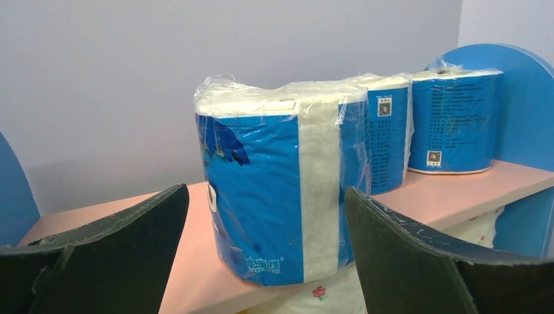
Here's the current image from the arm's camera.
more distant: the point at column 277, row 256 or the point at column 537, row 154: point at column 537, row 154
more distant: the point at column 59, row 199 or the point at column 119, row 222: point at column 59, row 199
more distant: the point at column 143, row 114 or the point at column 359, row 290: point at column 143, row 114
spatial distance the point at column 143, row 114 to the point at column 119, row 222 (cm): 27.1
3D distance between the point at column 59, row 199 and the point at column 532, row 264 (cm): 38.1
estimated depth of the point at column 532, row 264 (cm): 4.3
the point at column 359, row 290–the point at column 277, row 256 distance (cm): 10.1
